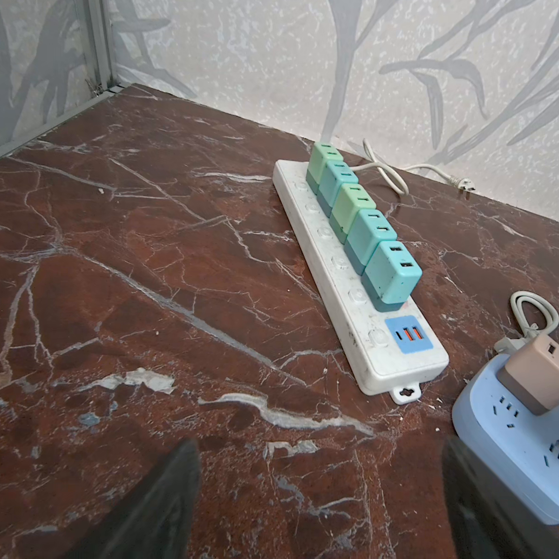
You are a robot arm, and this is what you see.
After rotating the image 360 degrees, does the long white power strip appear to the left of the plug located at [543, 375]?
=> Yes
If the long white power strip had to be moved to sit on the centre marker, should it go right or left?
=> Left
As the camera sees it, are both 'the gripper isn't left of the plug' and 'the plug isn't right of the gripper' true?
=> No
